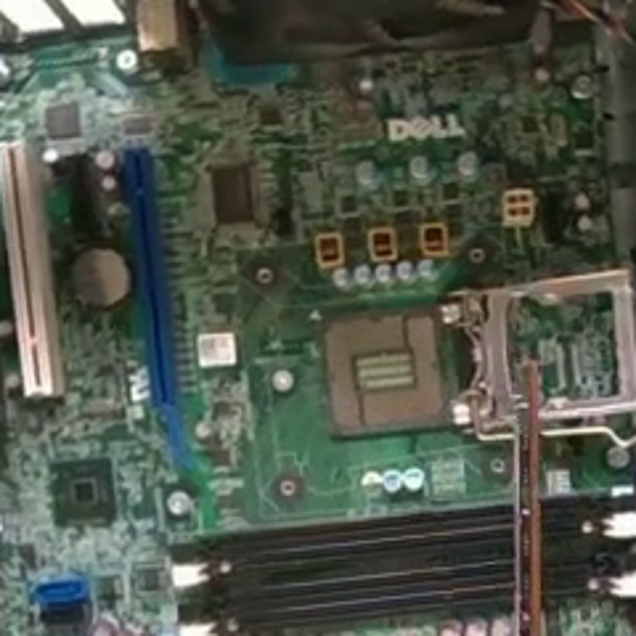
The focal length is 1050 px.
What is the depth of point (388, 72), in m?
0.367
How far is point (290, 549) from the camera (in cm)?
36.7
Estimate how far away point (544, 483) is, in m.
0.375
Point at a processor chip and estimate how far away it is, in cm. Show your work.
Pixel: (380, 356)
Edges: (380, 317), (390, 431)
Span in the image = √((390 - 380)² + (431 - 317)²) = 114 px
Real span ≈ 4.0 cm
Depth = focal length × real span / span in the image = 1050 × 4.0 / 114 = 36.8 cm
